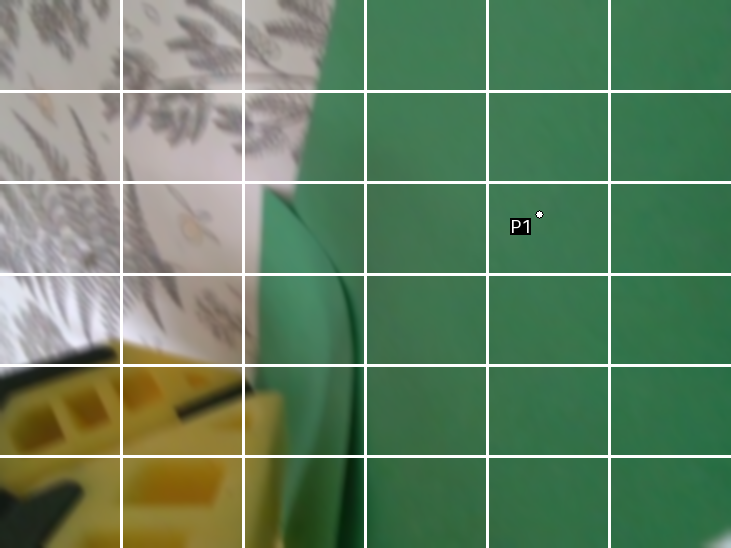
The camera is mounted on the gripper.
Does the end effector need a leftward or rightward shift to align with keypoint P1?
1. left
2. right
2
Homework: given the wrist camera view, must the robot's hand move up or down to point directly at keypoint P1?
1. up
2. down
1
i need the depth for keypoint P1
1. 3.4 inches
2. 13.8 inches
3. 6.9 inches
1
